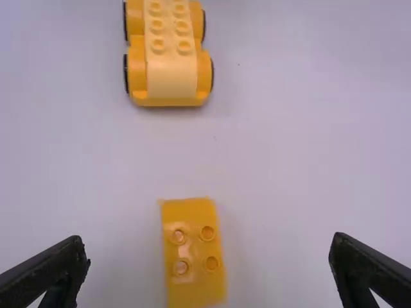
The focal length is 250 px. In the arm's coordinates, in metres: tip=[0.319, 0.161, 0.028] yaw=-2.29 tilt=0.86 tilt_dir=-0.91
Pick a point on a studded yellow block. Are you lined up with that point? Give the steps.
Studded yellow block: pixel (194, 254)
Going straight down, the gripper lands at: (191, 251)
Error right in the picture: about 0.001 m
Error up in the picture: about -0.002 m
Picture right, in the arm's axes = (cos(yaw), sin(yaw)) = (cos(-2.29), sin(-2.29)) = (-0.659, -0.752)
Picture up, in the arm's axes = (-sin(yaw), cos(yaw)) = (0.752, -0.659)
Move = error right * picture right + error up * picture up = 0.001 * (-0.659, -0.752) + (-0.002) * (0.752, -0.659) = (-0.002, 0.001) m
Target = tip + move = (0.319, 0.161) + (-0.002, 0.001) = (0.317, 0.162) m
Length of the move = sqrt((-0.002)^2 + 0.001^2) = 0.002 m
Lined up (within 0.02 m)? 0.002 < 0.02, so yes
